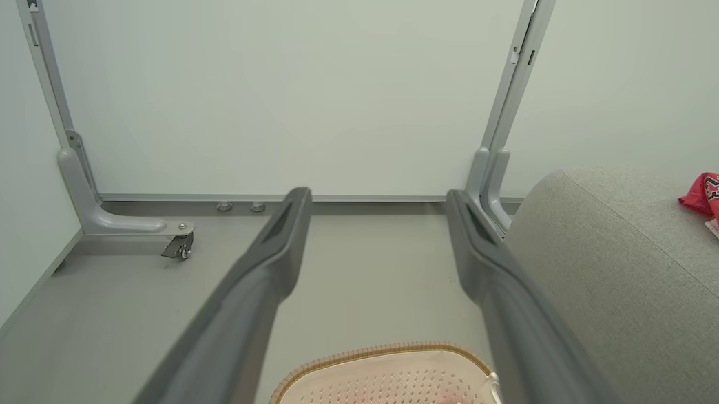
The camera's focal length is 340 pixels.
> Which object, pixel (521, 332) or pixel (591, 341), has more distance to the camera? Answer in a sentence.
Pixel (591, 341) is further away.
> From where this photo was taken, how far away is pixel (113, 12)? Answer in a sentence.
That's 23.5 inches.
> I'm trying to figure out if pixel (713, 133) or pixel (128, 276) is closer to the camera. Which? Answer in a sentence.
Pixel (128, 276) is closest.
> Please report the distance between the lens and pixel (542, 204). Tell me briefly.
Close to 24.7 inches.
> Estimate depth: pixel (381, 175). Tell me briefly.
35.5 inches from the camera.
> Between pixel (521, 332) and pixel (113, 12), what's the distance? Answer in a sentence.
It's about 32.1 inches.
